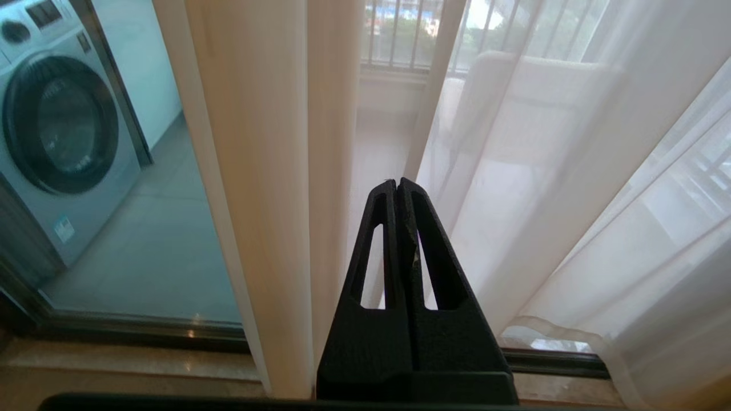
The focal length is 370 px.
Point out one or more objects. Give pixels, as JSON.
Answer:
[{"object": "sheer folds", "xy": [542, 171]}]

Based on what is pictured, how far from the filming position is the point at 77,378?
955 mm

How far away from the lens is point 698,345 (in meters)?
0.764
